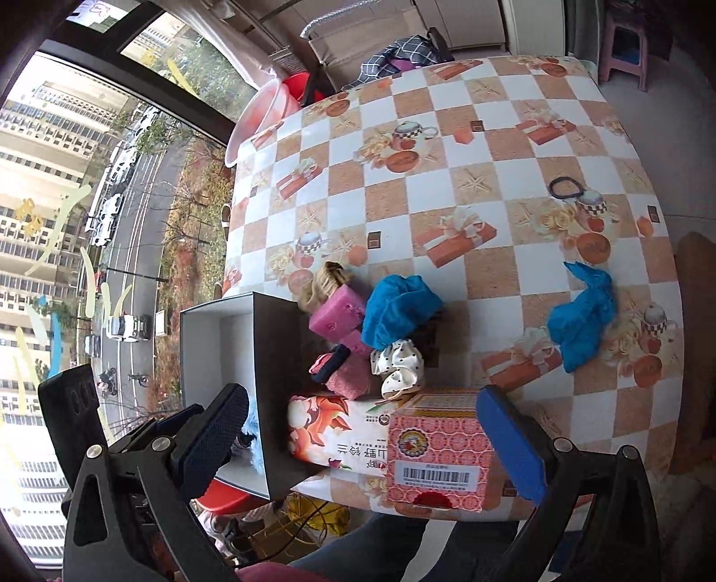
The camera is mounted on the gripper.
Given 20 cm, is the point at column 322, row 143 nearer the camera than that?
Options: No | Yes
No

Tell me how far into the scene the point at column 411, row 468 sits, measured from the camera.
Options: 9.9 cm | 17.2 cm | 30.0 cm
17.2 cm

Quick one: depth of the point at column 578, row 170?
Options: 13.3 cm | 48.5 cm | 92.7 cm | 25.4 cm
25.4 cm

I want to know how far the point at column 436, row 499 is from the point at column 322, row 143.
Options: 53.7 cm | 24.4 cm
53.7 cm

